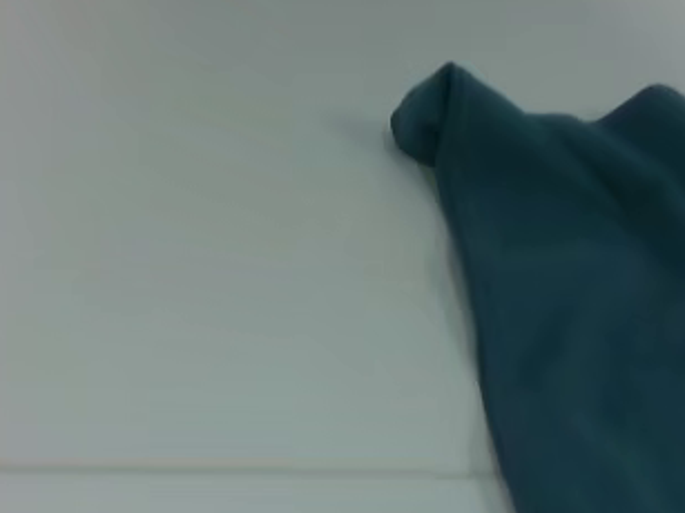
Seen from the camera, pixel (x=431, y=505) lies at a depth of 39.1 centimetres.
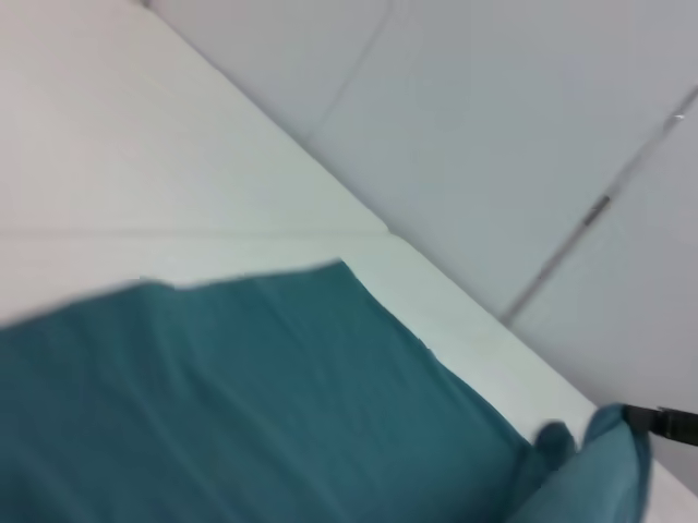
Seen from the camera, pixel (x=158, y=32) lies at a depth of 103.9 centimetres.
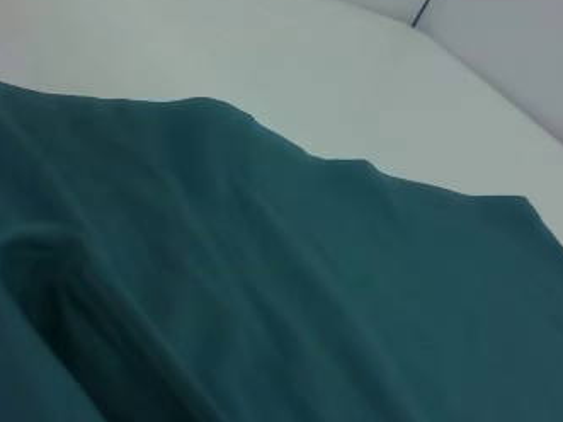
Seen from the camera, pixel (x=186, y=68) lies at a depth of 70.1 centimetres.
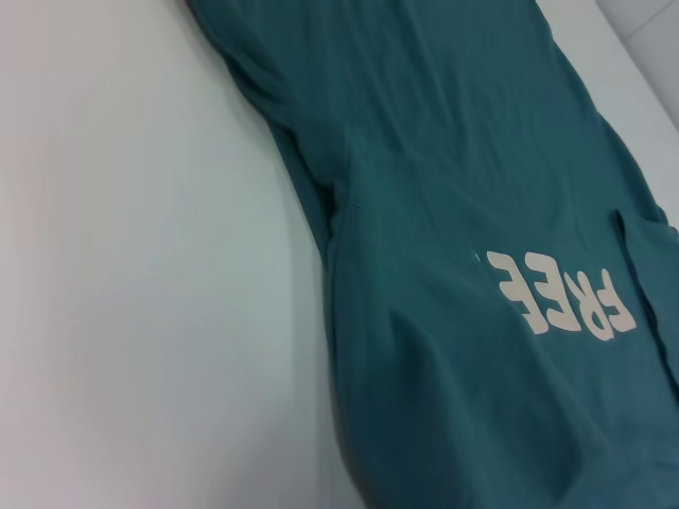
Seen from the camera, pixel (x=57, y=258) lies at a depth of 21.3 centimetres.
